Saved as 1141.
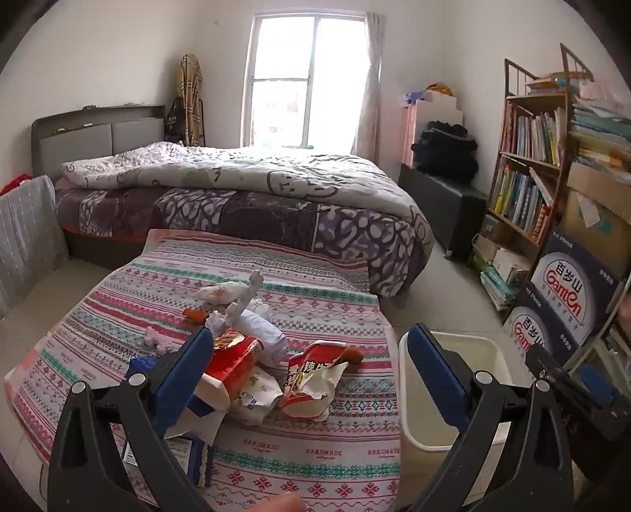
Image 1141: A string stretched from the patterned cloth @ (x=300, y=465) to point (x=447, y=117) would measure 236 cm.
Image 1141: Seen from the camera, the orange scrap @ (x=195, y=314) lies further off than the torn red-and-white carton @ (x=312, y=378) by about 12 cm.
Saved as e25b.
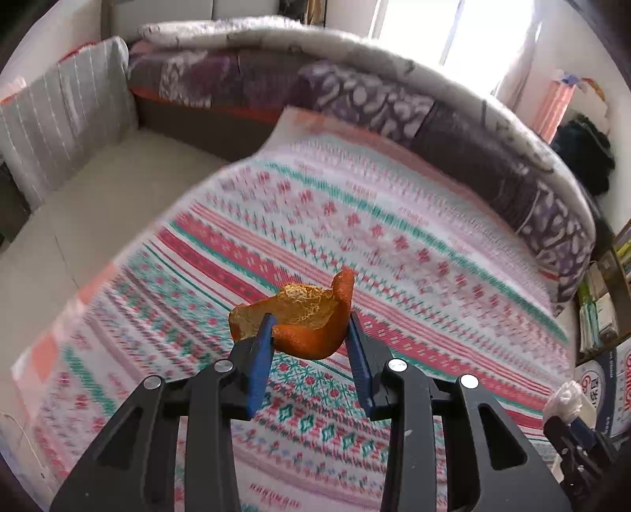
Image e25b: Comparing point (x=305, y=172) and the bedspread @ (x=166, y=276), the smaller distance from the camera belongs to the bedspread @ (x=166, y=276).
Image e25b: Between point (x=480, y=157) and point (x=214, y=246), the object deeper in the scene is point (x=480, y=157).
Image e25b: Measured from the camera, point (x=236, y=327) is 13 cm away.
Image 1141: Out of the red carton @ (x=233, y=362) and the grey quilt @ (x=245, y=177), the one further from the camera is the grey quilt.
